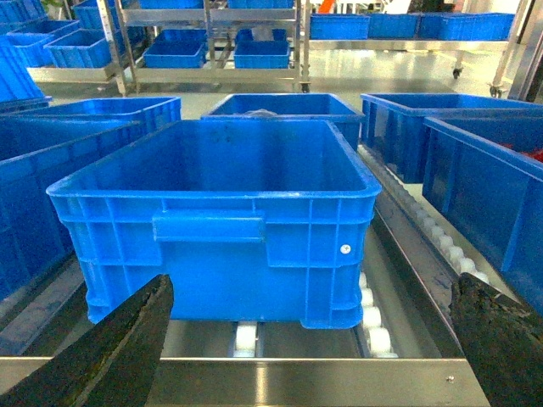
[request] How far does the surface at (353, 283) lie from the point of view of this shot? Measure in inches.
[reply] 14.1 inches.
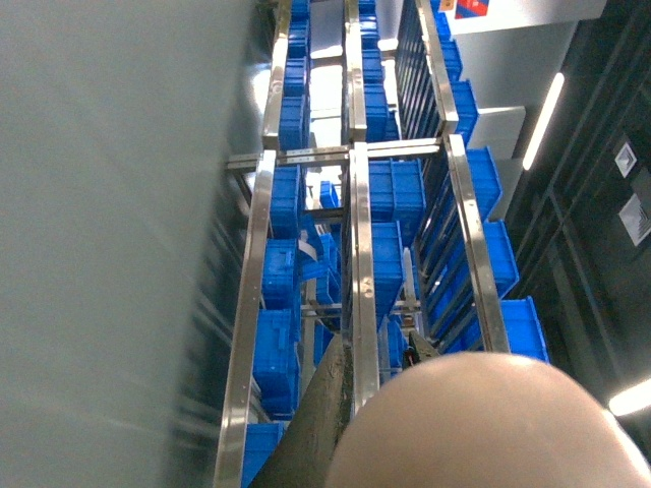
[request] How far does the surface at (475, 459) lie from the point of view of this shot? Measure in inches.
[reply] 2.4 inches.
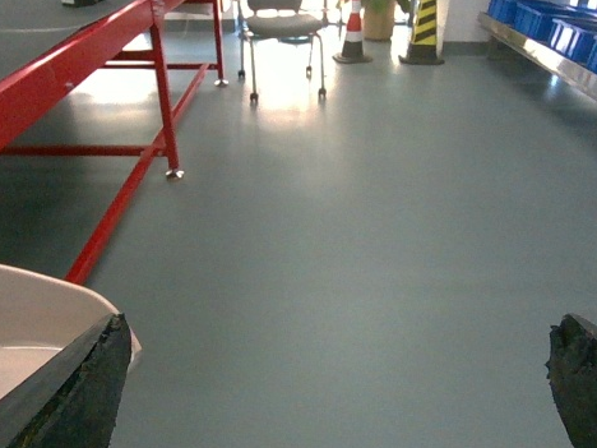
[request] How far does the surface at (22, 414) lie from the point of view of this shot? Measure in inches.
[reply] 2.8 inches.
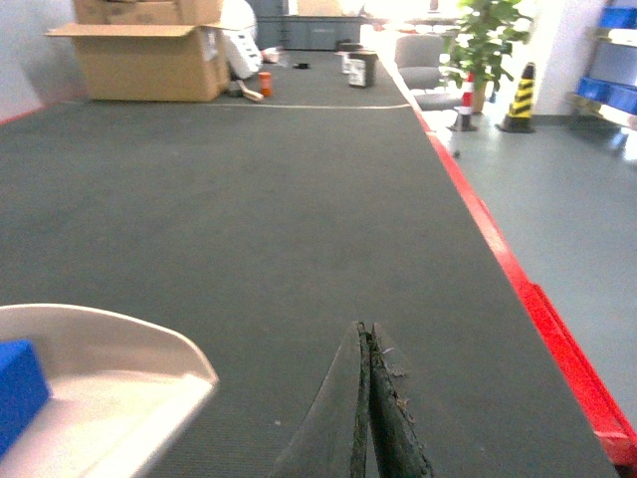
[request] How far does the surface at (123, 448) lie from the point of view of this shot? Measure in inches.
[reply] 8.5 inches.
